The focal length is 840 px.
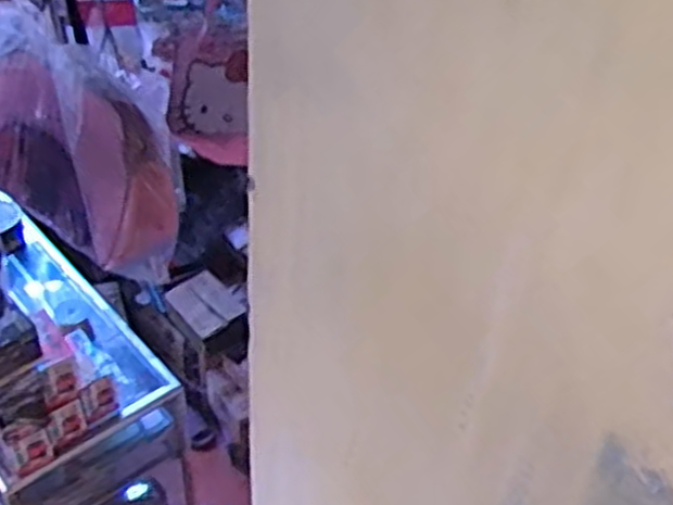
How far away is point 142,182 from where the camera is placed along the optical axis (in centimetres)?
126.4

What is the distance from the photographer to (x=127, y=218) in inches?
50.29

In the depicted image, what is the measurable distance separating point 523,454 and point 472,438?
0.091 feet

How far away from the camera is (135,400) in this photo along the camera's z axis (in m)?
2.119

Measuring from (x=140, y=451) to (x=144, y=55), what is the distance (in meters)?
1.132

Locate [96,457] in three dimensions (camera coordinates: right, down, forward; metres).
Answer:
(-0.599, 0.511, 2.069)

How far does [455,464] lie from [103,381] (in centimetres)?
174.6

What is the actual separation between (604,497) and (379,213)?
139mm

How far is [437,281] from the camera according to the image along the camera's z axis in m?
0.332

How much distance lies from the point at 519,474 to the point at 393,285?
9.2 cm

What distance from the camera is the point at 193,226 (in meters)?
2.932

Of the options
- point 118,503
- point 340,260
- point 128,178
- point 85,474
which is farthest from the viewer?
point 118,503

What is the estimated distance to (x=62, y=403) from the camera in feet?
6.229

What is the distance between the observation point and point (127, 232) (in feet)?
4.218

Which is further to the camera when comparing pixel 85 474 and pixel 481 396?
pixel 85 474

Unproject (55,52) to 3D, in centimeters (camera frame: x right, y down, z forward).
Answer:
(-40.4, -28.7, 119.5)

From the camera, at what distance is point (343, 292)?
38.2 cm

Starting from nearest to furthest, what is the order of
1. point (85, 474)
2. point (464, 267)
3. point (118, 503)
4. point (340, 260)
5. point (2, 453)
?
point (464, 267) → point (340, 260) → point (2, 453) → point (85, 474) → point (118, 503)

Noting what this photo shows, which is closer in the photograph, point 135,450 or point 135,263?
point 135,263

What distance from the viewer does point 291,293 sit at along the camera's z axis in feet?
1.387

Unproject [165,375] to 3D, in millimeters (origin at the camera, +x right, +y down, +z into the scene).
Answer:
(-453, 325, 2208)

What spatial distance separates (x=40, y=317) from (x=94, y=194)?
0.820 m

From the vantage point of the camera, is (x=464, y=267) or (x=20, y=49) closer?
(x=464, y=267)
